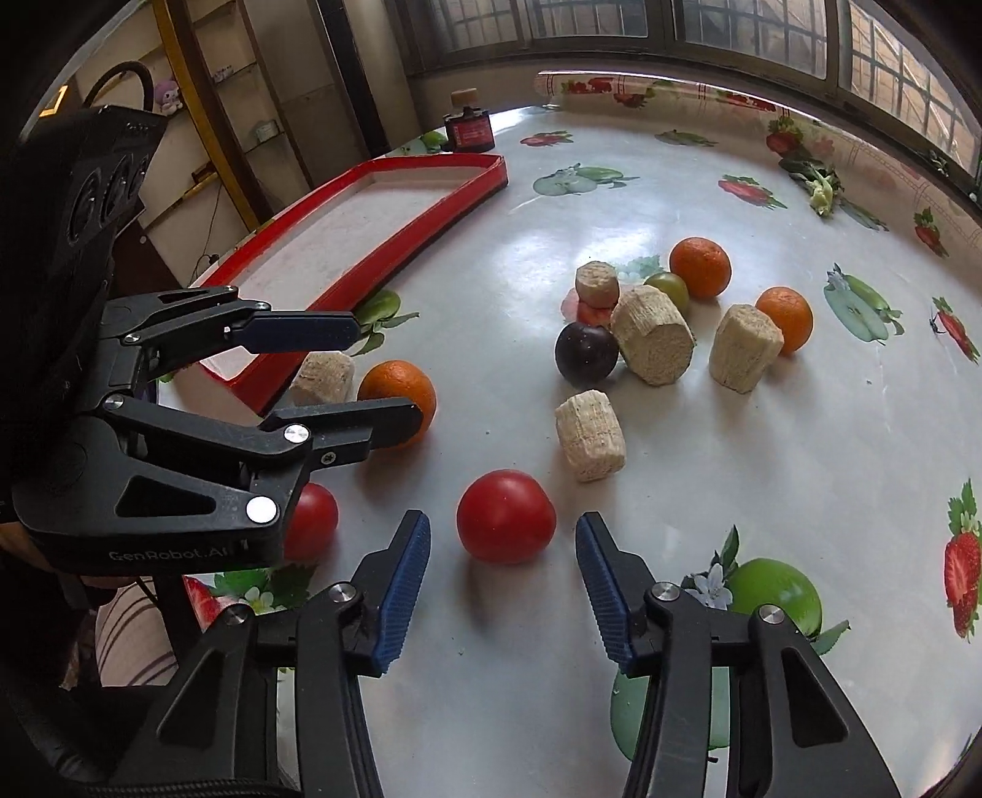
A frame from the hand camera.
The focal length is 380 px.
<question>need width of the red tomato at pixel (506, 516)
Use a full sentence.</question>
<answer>The red tomato at pixel (506, 516) is roughly 3.1 centimetres across.</answer>
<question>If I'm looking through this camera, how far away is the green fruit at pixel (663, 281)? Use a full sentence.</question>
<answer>The green fruit at pixel (663, 281) appears at a camera distance of 16.9 centimetres.</answer>
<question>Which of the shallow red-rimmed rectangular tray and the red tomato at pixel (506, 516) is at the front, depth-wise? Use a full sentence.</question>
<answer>Between the shallow red-rimmed rectangular tray and the red tomato at pixel (506, 516), the one that comes first in depth is the red tomato.</answer>
